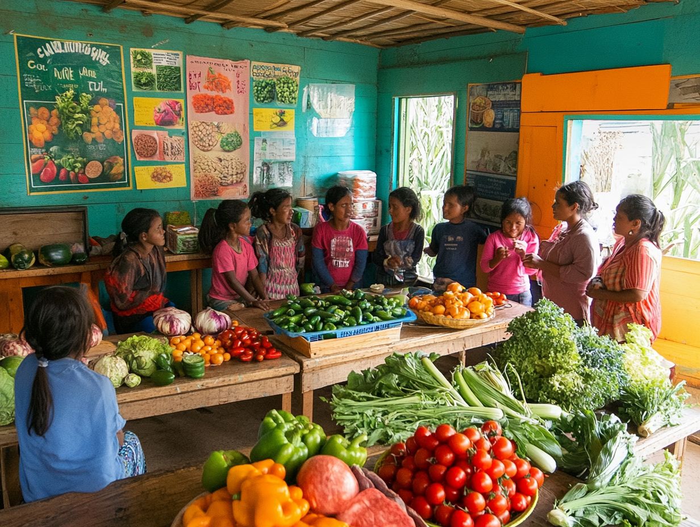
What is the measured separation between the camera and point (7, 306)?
538cm

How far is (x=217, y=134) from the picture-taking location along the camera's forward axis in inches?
264

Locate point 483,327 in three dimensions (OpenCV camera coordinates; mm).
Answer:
(995, 477, 4406)

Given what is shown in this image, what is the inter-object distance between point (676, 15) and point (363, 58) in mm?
3921

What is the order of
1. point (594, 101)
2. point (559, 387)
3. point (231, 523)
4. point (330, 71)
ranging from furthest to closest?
point (330, 71), point (594, 101), point (559, 387), point (231, 523)

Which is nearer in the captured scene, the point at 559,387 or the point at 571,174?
the point at 559,387

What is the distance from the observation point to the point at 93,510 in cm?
215

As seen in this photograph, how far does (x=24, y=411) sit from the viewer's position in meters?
2.32

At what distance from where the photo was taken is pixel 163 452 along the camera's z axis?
4547mm

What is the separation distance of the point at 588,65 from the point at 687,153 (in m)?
1.13

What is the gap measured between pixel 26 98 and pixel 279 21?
8.50ft

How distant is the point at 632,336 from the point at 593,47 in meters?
2.87

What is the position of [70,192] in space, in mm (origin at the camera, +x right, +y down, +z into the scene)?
(-2808, -710, 5922)

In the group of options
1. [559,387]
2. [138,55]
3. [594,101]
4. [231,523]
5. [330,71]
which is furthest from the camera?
[330,71]

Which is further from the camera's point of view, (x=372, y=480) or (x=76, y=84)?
(x=76, y=84)

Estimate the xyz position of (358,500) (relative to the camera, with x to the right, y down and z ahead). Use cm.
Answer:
(2, 69, 173)

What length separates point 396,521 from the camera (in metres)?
1.68

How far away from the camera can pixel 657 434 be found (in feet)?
9.70

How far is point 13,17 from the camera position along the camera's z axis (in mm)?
5352

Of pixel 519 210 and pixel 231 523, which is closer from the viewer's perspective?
pixel 231 523

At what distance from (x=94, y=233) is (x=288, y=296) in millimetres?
3091

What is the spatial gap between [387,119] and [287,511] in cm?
674

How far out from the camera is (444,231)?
5.75 meters
